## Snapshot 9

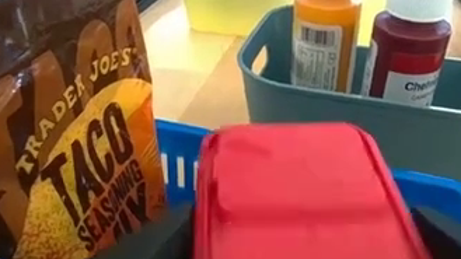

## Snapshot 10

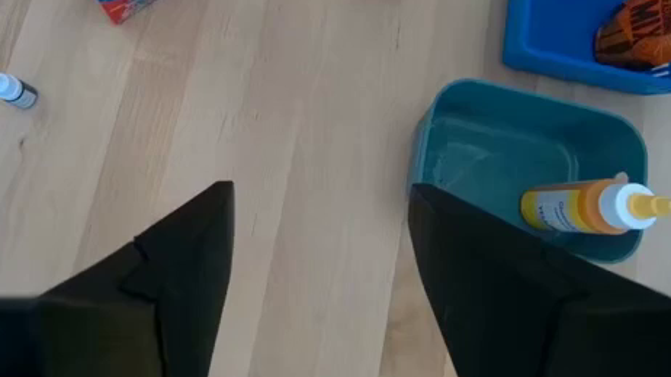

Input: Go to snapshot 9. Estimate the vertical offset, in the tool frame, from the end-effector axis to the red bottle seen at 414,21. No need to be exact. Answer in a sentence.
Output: Offset is 4 centimetres up.
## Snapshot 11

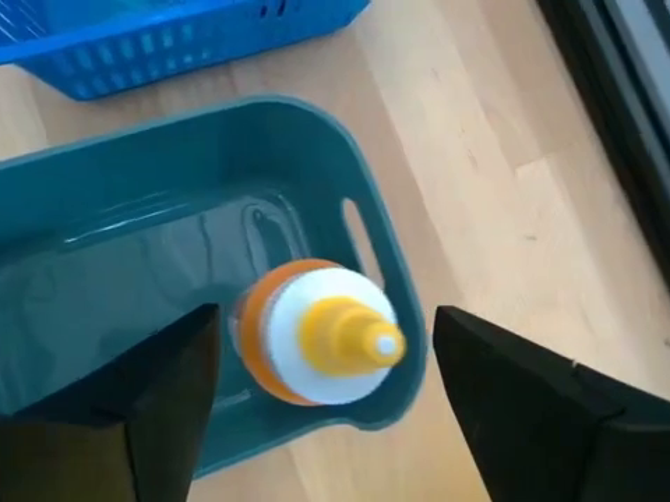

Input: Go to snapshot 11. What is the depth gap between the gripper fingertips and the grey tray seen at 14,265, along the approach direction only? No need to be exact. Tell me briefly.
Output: 6 centimetres or so.
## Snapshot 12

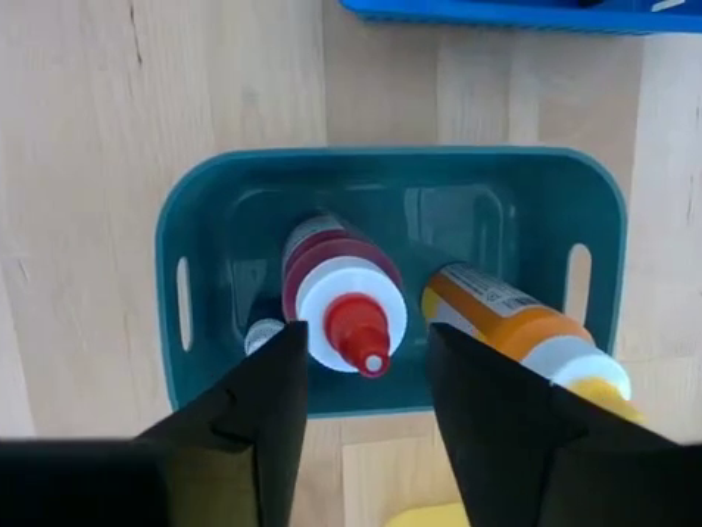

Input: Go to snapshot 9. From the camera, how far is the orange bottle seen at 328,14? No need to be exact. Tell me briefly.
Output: Somewhere near 22 centimetres.
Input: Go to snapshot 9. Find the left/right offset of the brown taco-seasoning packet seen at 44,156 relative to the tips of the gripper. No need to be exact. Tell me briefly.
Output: About 6 centimetres left.
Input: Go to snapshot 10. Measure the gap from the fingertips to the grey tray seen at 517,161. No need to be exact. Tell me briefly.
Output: Close to 32 centimetres.
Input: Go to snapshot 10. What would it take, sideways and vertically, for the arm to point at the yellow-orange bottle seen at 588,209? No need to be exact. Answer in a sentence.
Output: I'd say 18 centimetres right and 10 centimetres down.
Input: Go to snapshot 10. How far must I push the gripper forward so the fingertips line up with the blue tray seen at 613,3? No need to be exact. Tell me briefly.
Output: 32 centimetres more.
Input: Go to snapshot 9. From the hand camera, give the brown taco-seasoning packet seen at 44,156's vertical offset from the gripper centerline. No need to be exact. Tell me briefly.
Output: Should be 2 centimetres up.
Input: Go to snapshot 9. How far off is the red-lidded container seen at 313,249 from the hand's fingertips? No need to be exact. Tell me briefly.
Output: About 3 centimetres.
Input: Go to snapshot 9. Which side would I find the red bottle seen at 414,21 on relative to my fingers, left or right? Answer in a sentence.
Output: For the red bottle seen at 414,21, it's right.
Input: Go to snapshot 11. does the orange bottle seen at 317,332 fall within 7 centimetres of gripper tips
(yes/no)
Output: yes
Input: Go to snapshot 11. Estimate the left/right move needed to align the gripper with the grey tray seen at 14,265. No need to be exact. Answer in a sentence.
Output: My estimate is 11 centimetres left.
